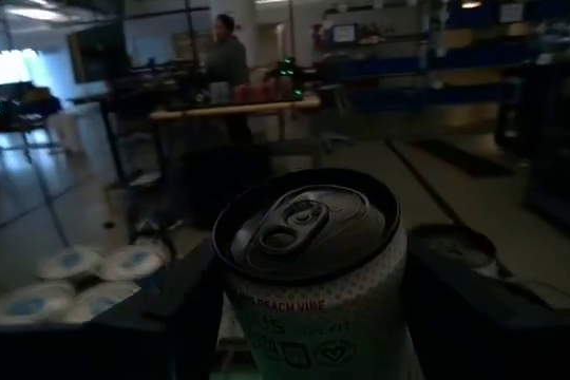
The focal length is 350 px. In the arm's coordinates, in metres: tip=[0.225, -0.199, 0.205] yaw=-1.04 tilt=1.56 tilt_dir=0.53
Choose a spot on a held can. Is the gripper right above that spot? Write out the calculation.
Held can: pixel (312, 268)
Spot straight below the gripper: (303, 249)
Offset right in the image ≈ 0.000 m
Offset up in the image ≈ -0.026 m
Image right, in the arm's axes = (cos(yaw), sin(yaw)) = (cos(-1.04), sin(-1.04)) = (0.506, -0.862)
Image up, in the arm's axes = (-sin(yaw), cos(yaw)) = (0.862, 0.506)
Move = offset right * image right + offset up * image up = 0.000 * (0.506, -0.862) + (-0.026) * (0.862, 0.506) = (-0.022, -0.013) m
New position = tip + move = (0.225, -0.199) + (-0.022, -0.013) = (0.203, -0.212) m
Length of the move = sqrt((-0.022)^2 + (-0.013)^2) = 0.026 m
Lined up (within 0.02 m)? 0.026 >= 0.02, so no
